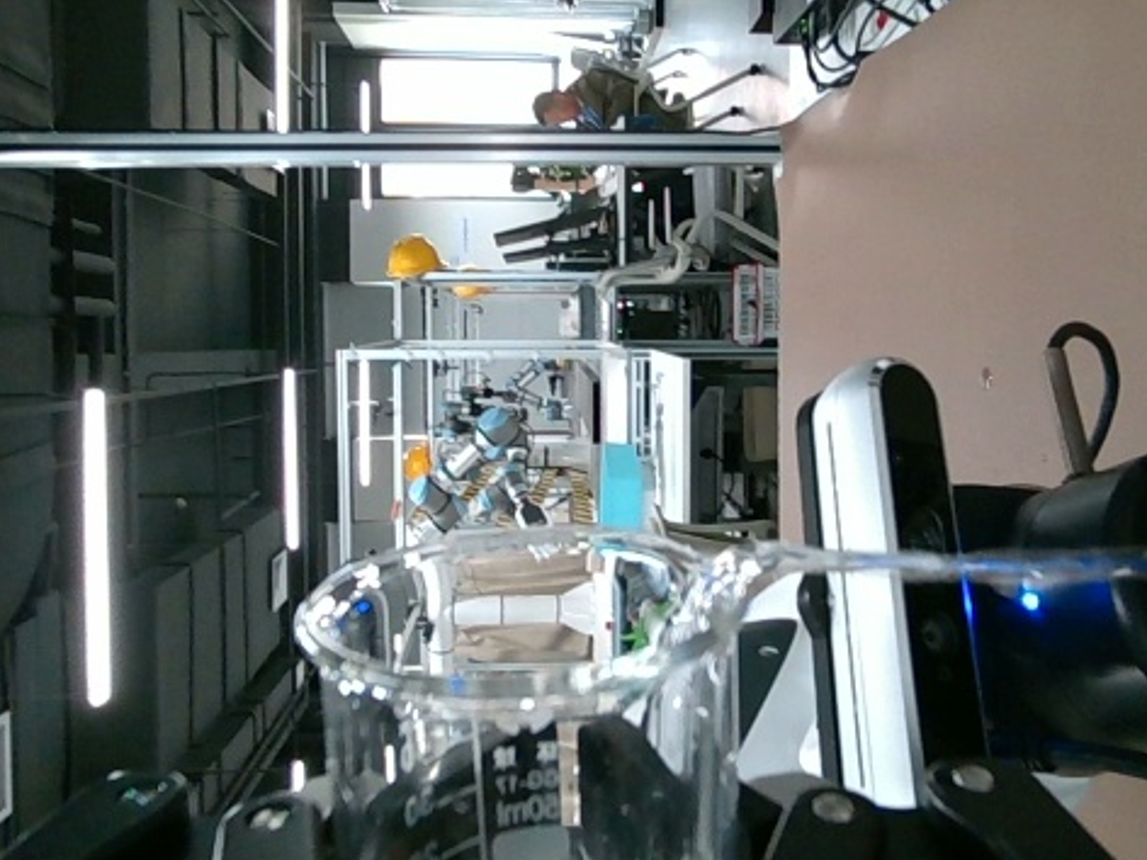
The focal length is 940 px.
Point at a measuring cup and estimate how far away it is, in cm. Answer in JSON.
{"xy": [530, 722], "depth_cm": 9.6}
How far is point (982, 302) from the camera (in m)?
0.748
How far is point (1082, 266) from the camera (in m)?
0.610
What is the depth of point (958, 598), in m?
0.193
